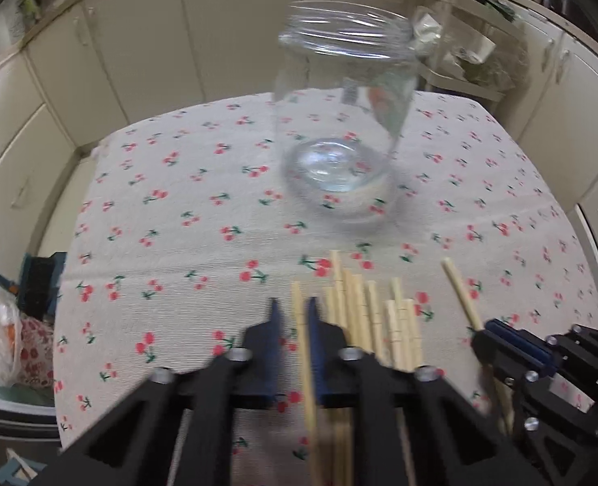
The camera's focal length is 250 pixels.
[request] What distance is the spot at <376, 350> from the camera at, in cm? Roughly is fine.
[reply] About 12cm.
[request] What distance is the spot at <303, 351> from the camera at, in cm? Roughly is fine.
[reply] About 12cm.
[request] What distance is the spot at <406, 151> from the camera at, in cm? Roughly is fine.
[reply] About 20cm.
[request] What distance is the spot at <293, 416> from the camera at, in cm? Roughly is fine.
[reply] About 10cm.
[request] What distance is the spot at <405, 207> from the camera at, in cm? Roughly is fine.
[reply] About 17cm.
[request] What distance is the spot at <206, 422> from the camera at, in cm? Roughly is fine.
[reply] About 5cm.
